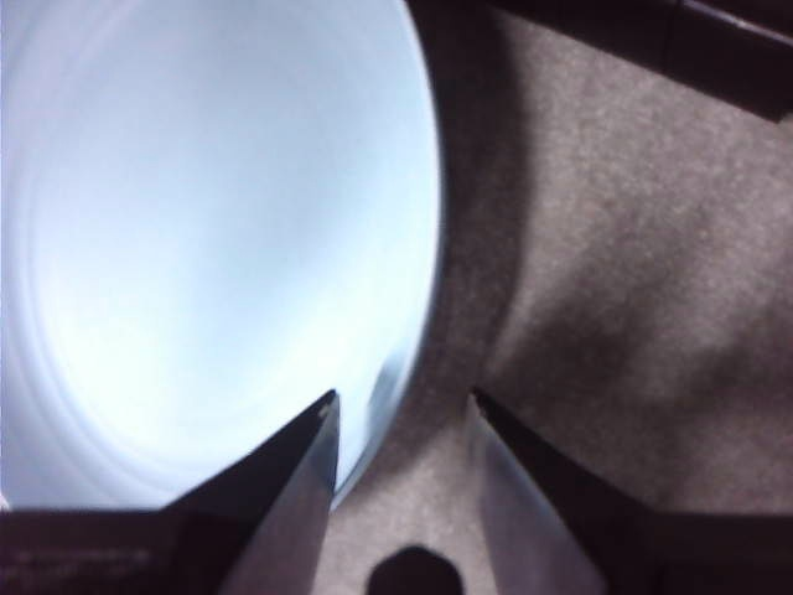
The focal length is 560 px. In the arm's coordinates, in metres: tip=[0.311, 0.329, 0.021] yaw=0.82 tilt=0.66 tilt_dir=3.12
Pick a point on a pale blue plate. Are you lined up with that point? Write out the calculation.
Pale blue plate: pixel (212, 224)
Going straight down, the gripper lands at: (405, 403)
Error right in the image ≈ -0.060 m
Error up in the image ≈ 0.048 m
Image right, in the arm's axes = (cos(yaw), sin(yaw)) = (cos(0.82), sin(0.82)) = (0.682, 0.731)
Image up, in the arm's axes = (-sin(yaw), cos(yaw)) = (-0.731, 0.682)
Move = error right · image right + error up · image up = -0.060 · (0.682, 0.731) + 0.048 · (-0.731, 0.682) = (-0.076, -0.011) m
Goal = tip + move = (0.311, 0.329) + (-0.076, -0.011) = (0.235, 0.318) m
Distance to move = √((-0.076)² + (-0.011)²) = 0.077 m
Lined up (within 0.02 m)? 0.077 ≥ 0.02, so no
